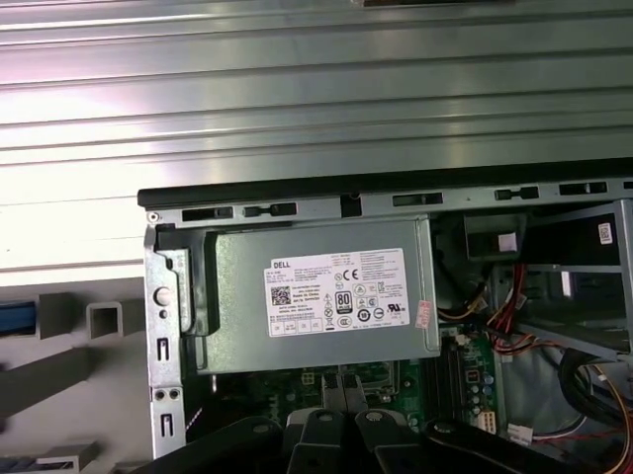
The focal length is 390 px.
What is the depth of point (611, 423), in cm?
30.9
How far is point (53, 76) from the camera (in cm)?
38.0
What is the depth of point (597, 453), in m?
0.359
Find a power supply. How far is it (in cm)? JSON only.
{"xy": [236, 337], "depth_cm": 21.2}
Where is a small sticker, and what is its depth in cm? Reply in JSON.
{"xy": [424, 314], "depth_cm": 21.5}
